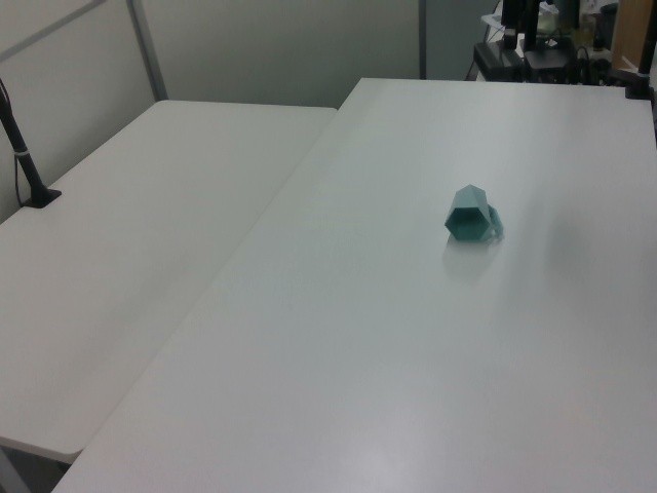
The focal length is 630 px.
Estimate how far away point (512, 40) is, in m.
1.039
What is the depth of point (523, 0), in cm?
102.2
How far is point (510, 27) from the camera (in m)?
1.027
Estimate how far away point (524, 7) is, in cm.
102.0
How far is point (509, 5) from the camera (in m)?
0.998
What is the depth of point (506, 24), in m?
1.013
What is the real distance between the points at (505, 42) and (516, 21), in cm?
4.5
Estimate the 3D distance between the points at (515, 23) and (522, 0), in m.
0.053
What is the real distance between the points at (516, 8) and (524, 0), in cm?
4.0
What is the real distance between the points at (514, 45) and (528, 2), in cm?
9.6
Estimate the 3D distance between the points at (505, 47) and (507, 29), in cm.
3.4
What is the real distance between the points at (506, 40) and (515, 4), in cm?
6.5
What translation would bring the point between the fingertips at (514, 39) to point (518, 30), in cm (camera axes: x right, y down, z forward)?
1.6, -2.6, 3.0
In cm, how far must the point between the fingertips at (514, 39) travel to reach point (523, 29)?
4.4
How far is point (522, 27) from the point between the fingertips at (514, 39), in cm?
4.4
